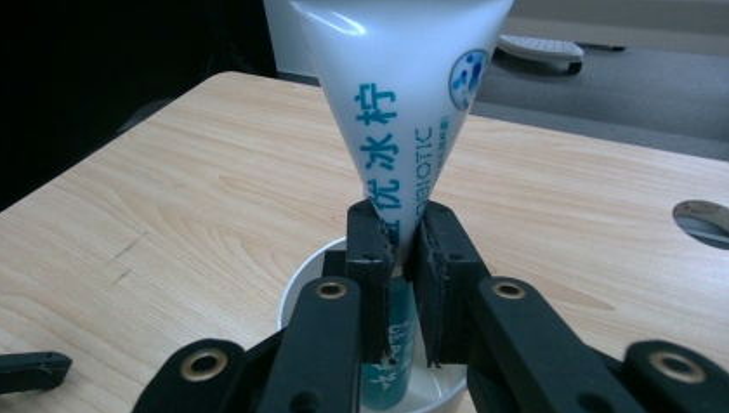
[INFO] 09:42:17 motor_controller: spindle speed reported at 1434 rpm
is the tube at <394, 94> nearer to camera compared to pixel <695, 124>
yes
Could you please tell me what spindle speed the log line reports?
The log line reports a spindle speed of 1434 rpm.
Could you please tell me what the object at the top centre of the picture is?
It is a white squeeze tube with blue-green Chinese lettering and a blue-green cap.
Between pixel <70, 26> and pixel <632, 170>, which is nearer the lens?
Pixel <632, 170>, it seems.
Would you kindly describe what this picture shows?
A black gripper holds a white tube with its blue-green cap pointing down into a round white container on a light wooden table, with a grey floor in the background.
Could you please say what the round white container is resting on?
The round white container is resting on a light wood-grain table.
